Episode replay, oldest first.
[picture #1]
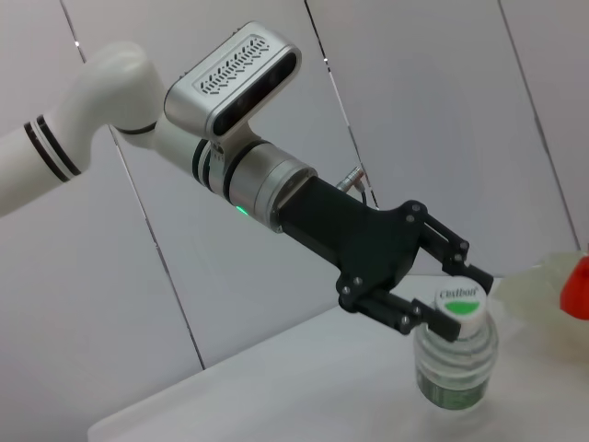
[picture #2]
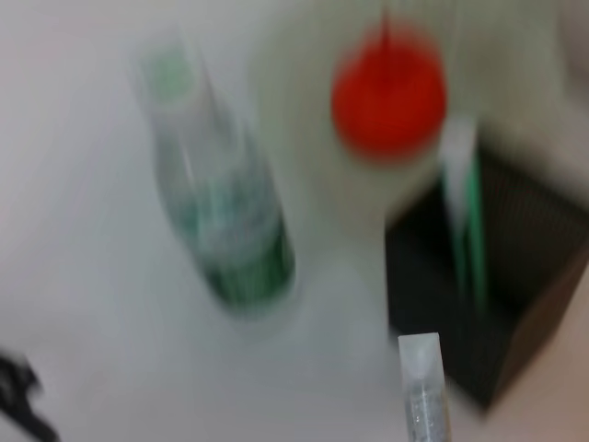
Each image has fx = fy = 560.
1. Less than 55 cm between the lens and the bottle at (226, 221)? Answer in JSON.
{"value": true}
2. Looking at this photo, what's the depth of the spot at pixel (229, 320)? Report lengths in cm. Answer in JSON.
{"value_cm": 37}
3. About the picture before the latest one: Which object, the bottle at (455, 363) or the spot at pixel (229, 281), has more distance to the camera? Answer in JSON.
{"value": "spot at pixel (229, 281)"}
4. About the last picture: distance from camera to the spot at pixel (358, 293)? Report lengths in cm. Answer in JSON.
{"value_cm": 36}
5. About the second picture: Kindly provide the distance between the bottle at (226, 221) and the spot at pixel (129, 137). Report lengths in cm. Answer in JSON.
{"value_cm": 24}
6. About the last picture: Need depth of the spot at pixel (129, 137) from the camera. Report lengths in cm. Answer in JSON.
{"value_cm": 47}
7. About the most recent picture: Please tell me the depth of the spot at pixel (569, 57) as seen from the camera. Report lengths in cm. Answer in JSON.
{"value_cm": 42}
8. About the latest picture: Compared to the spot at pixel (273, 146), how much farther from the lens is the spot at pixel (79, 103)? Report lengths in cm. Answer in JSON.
{"value_cm": 7}
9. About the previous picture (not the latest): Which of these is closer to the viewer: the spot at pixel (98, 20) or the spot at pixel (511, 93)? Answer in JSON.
{"value": "spot at pixel (511, 93)"}
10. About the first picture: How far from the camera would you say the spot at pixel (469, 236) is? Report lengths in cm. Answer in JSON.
{"value_cm": 85}
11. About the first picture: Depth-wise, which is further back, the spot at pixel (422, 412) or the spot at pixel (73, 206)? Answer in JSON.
{"value": "spot at pixel (73, 206)"}
